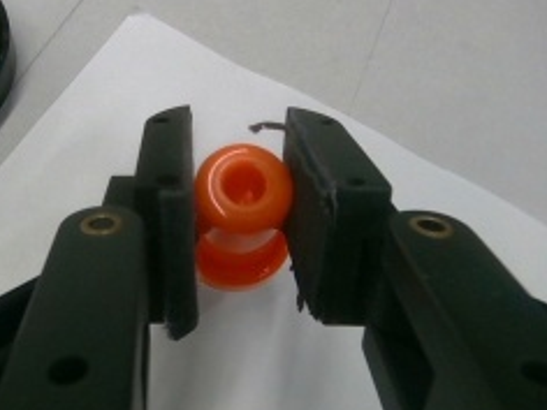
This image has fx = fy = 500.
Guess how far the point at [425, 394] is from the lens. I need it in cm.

7.5 centimeters

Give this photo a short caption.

Robot gripper with a glossy orange object

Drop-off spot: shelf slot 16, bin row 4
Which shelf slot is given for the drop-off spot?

Slot 16

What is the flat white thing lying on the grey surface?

It looks like a sheet of white paper.

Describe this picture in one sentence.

Two dark gripper fingers close around a shiny orange object with a round, dimpled top, above a white sheet on a light grey surface.

